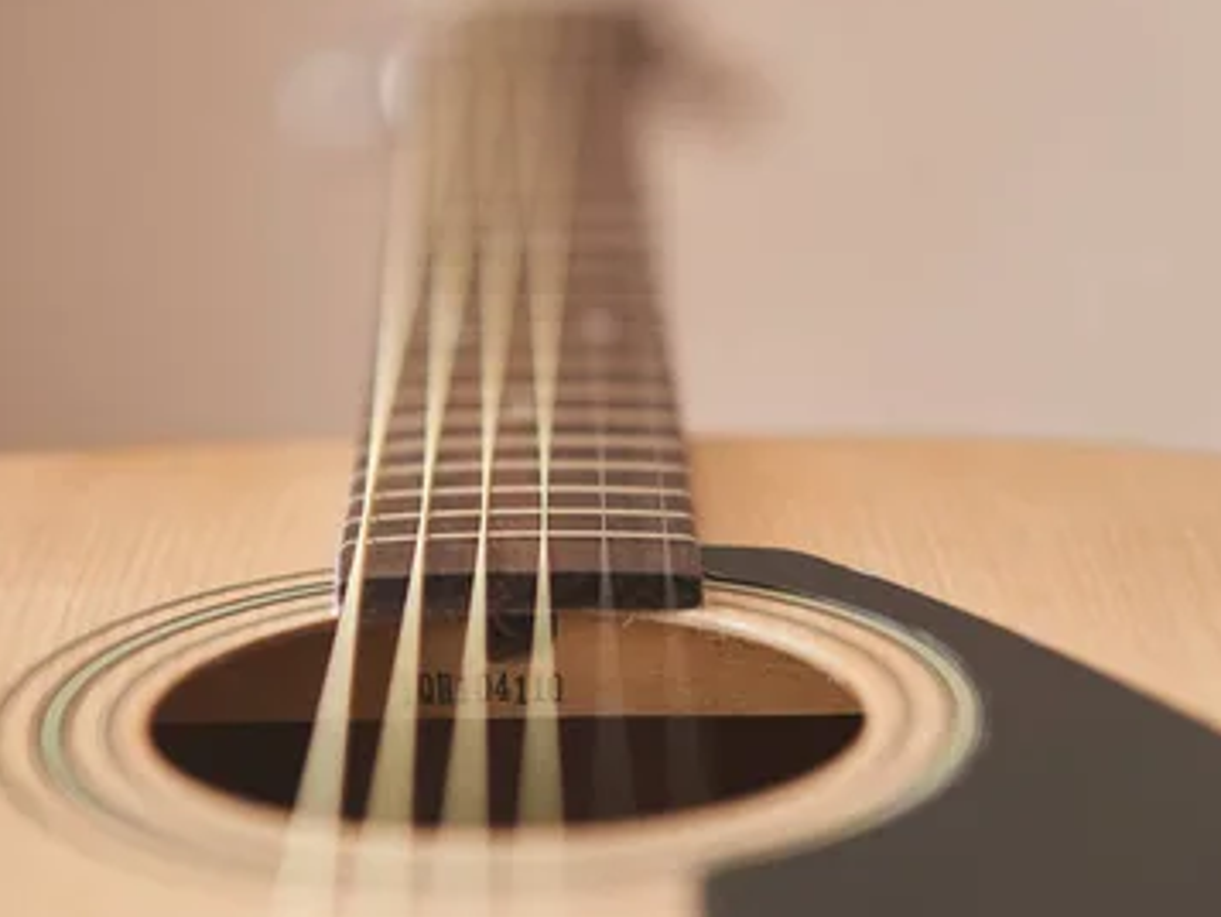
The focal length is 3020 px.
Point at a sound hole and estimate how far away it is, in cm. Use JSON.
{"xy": [596, 706], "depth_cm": 44.0}
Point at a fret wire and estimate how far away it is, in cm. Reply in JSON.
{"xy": [521, 538], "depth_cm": 44.7}
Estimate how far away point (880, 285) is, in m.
0.69
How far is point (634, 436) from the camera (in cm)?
48.3
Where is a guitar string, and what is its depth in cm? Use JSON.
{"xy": [494, 350], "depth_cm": 50.6}
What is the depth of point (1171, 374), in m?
0.69
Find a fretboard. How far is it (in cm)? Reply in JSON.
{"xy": [524, 343], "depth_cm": 50.8}
